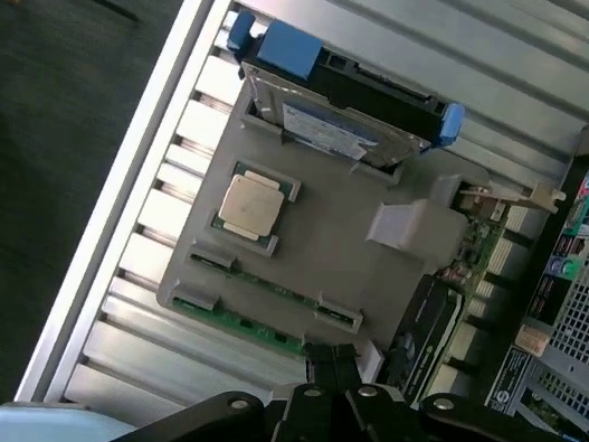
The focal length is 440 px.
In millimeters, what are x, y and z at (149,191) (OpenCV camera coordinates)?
(-120, -24, 370)

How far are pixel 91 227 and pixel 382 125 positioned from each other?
268 millimetres

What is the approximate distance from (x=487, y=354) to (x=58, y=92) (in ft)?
4.17

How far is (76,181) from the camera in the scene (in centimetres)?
122.1

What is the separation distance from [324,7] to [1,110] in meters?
1.20

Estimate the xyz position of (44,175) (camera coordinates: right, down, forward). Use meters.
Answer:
(-0.685, -0.126, 1.225)

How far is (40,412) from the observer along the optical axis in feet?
1.11

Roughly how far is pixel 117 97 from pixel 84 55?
0.492ft

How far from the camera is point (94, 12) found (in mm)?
1221

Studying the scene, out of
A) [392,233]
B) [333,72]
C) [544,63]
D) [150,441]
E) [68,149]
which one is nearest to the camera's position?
[150,441]

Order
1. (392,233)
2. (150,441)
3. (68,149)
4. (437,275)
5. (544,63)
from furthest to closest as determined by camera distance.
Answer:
(68,149) > (544,63) > (437,275) > (392,233) > (150,441)

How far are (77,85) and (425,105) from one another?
1.25 m

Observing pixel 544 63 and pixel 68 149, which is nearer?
pixel 544 63

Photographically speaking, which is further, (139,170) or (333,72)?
(139,170)

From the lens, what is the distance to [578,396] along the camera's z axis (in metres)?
0.27

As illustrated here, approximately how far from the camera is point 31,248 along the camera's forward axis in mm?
1226

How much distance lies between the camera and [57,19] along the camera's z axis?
4.014ft

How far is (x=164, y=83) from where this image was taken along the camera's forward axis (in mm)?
367

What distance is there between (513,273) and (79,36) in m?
1.28

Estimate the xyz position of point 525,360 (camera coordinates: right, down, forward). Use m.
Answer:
(0.183, 0.111, 0.339)

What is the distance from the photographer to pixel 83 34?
122.2 cm

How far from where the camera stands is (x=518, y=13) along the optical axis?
14.32 inches

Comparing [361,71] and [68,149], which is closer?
[361,71]
